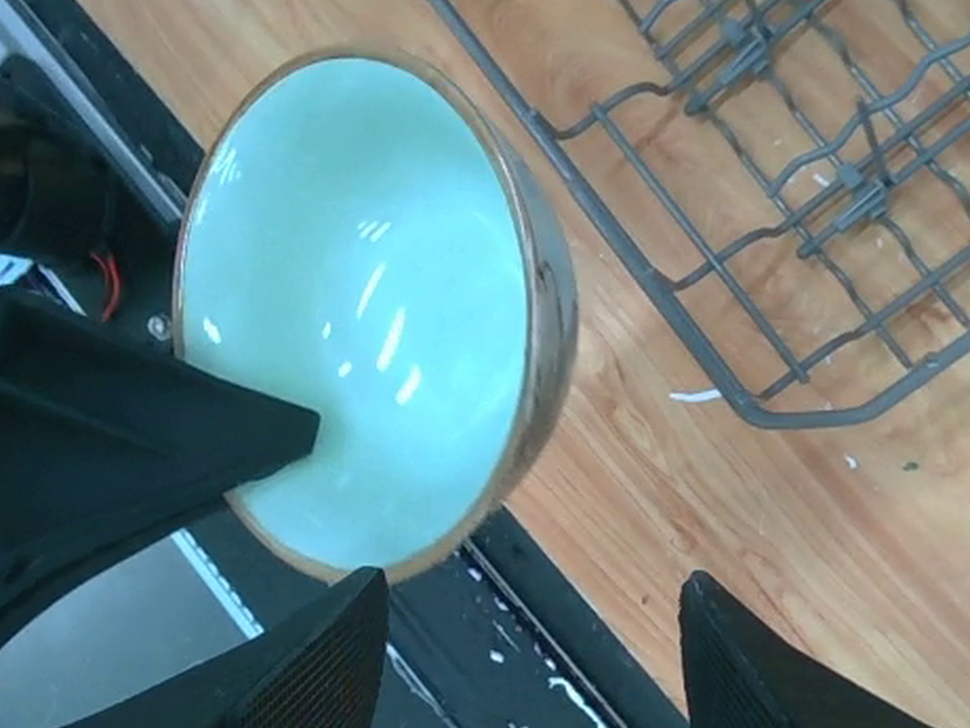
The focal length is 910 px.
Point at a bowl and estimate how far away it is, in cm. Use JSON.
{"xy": [373, 285], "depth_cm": 24.0}
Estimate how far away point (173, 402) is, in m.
0.228
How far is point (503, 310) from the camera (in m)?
0.217
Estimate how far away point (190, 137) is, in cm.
49.4
